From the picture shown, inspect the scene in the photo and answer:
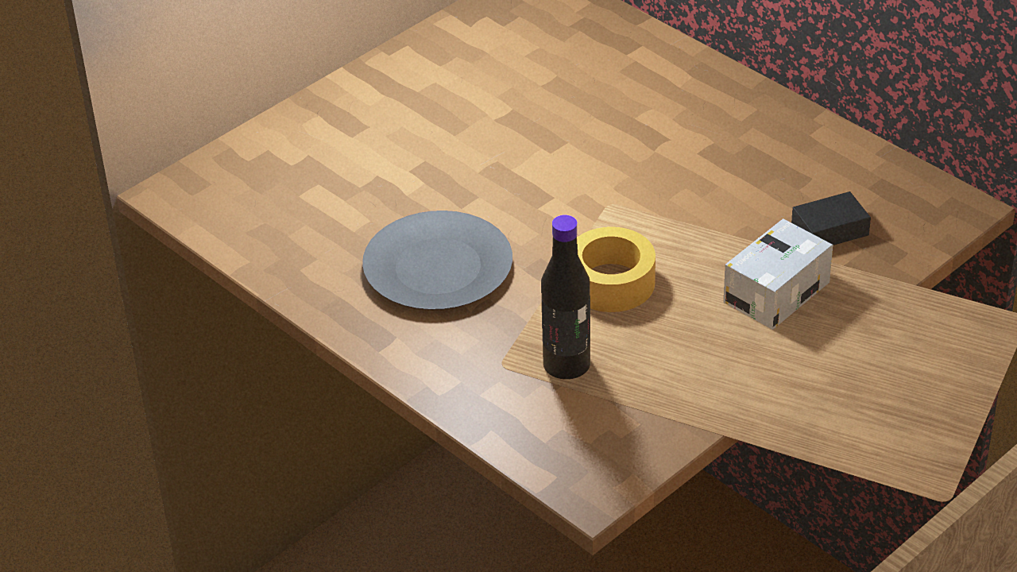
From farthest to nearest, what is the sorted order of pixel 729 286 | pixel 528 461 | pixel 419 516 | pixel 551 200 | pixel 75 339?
pixel 75 339
pixel 419 516
pixel 551 200
pixel 729 286
pixel 528 461

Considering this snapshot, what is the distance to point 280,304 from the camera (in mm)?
2856

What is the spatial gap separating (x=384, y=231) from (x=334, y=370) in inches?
27.50

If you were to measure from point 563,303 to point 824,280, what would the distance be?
1.294 feet

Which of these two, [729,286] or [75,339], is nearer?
[729,286]

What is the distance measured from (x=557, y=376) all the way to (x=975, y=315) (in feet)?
1.80

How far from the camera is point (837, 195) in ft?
9.64

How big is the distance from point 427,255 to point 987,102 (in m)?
0.77

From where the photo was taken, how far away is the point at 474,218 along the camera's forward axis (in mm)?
2951

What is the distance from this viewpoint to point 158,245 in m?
3.14

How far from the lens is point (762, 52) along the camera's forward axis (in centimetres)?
317.9

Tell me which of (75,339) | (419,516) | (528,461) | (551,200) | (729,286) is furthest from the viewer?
(75,339)

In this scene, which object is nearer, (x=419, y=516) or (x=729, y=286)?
(x=729, y=286)

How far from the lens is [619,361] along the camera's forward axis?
275.7 centimetres

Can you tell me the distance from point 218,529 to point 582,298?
1.14 meters

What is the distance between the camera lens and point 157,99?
3004 millimetres

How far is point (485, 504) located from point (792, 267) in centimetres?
116.3

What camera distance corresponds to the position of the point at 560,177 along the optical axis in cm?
303.7

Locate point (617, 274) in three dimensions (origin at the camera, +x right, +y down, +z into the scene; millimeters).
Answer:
(141, -15, 2808)

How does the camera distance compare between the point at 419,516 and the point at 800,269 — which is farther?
the point at 419,516

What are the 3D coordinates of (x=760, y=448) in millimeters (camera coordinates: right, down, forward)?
(426, 274, 3680)

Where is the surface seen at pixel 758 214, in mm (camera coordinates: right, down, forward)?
(340, -97, 2965)

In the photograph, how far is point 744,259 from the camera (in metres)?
2.79
